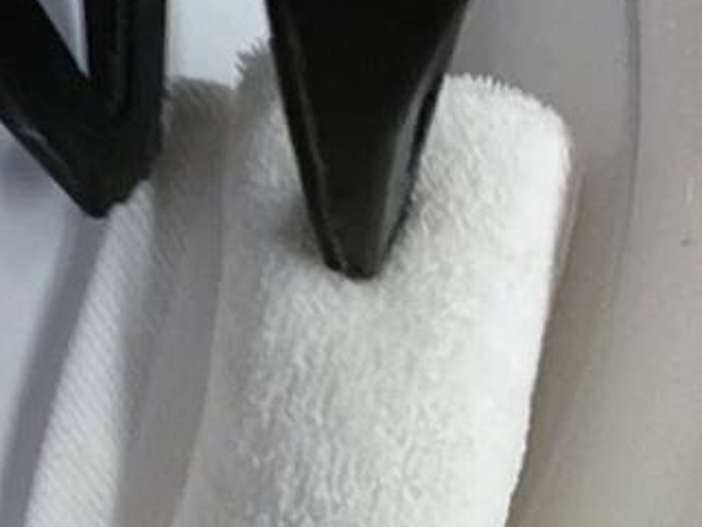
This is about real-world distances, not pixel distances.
Distance, the point at 90,7 to the point at 466,154? Round it. Answer: 6 centimeters
Say the depth of the point at 403,353. Round it. Answer: 9 centimeters
What's the depth to the point at 287,493? Round it. Answer: 9 centimeters
How long would a straight line from the point at 582,204 to the point at 49,154 be? Round it. Answer: 9 centimeters
camera to the point at 90,7 longer than camera to the point at 582,204? Write 1 for yes and 0 for no. Answer: 0
What's the distance to the point at 394,47 from the camera position? Round it. Answer: 6 centimeters
please estimate depth for the point at 466,154
Round it. Answer: 9 centimeters
